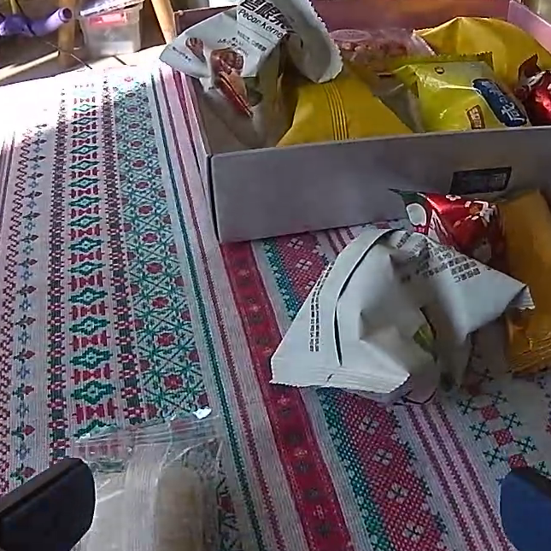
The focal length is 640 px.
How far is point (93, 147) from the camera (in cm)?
33.4
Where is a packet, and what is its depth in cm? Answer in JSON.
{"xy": [233, 50], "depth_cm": 27.8}
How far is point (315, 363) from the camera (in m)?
0.200
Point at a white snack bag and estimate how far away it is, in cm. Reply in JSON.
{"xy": [385, 325], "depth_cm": 18.2}
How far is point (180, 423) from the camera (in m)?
0.209
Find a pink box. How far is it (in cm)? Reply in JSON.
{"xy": [319, 185], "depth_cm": 26.0}
